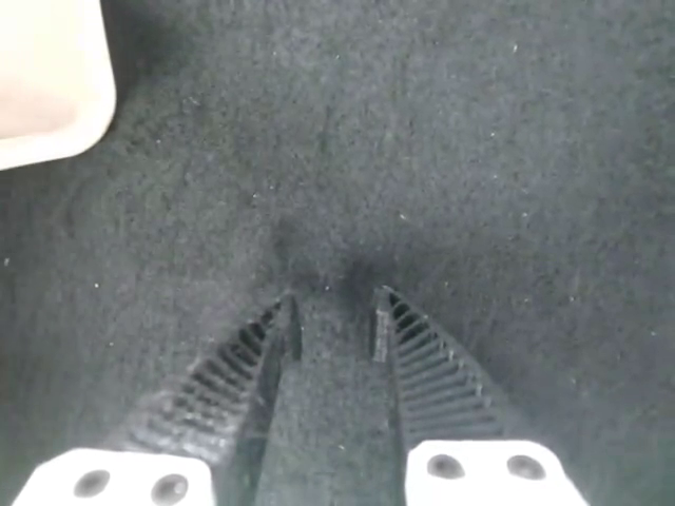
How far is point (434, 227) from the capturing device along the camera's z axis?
138 mm

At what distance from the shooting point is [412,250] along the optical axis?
0.14 metres

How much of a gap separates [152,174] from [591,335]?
0.448 feet

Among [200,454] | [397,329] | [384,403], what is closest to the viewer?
[200,454]

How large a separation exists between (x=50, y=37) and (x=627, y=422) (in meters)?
0.20

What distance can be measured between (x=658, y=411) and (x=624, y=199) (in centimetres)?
5.9

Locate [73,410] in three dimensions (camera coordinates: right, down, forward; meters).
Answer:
(-0.084, 0.053, 0.156)

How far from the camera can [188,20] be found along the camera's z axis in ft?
0.48

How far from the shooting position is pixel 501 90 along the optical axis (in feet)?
0.44

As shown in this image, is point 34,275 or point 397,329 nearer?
point 397,329

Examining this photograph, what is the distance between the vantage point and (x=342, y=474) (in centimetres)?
14.4

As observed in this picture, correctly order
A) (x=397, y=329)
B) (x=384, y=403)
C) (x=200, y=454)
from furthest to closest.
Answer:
(x=384, y=403) > (x=397, y=329) > (x=200, y=454)

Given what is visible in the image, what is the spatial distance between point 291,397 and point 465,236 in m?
0.07

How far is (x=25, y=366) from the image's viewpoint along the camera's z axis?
0.16 m

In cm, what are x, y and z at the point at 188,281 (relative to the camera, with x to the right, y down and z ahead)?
(-4.4, 1.1, 14.9)

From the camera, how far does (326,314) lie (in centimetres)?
14.3

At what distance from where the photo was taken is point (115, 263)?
0.15m

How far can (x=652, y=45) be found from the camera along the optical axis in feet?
0.42

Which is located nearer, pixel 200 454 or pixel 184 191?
pixel 200 454

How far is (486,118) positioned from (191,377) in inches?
4.03

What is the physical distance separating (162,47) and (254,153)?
43 millimetres

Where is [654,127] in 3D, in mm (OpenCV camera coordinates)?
(87, -32, 129)

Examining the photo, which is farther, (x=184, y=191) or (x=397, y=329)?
(x=184, y=191)
